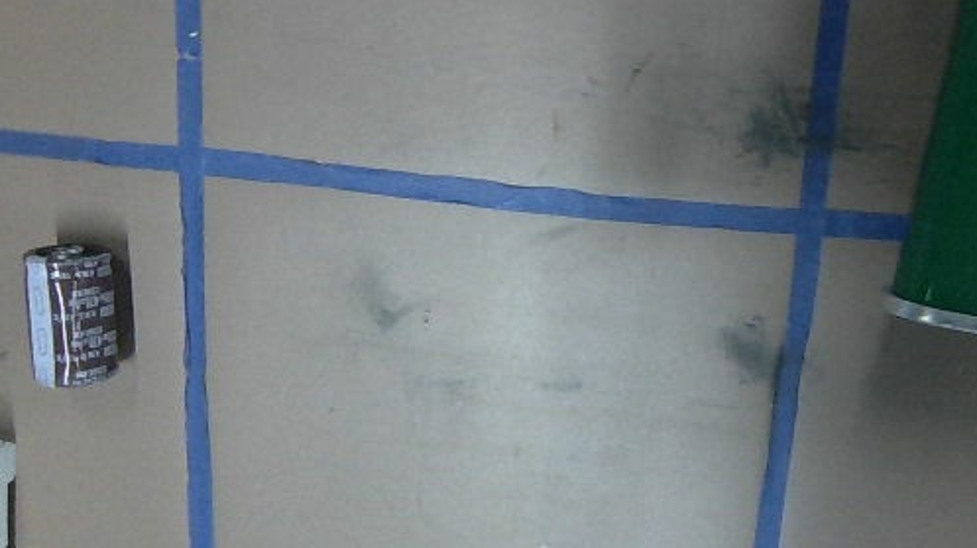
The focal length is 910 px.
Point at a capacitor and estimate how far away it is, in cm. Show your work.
Location: (79, 313)
Edge pixels: (67, 246), (78, 385)
Size in pixels = √((78 − 67)² + (385 − 246)²) = 139 px
Actual size ≈ 5.4 cm
Depth = focal length × actual size / size in pixels = 910 × 5.4 / 139 = 35.4 cm
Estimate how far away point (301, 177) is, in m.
0.36
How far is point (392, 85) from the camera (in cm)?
34.7
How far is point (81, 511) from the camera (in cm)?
39.7
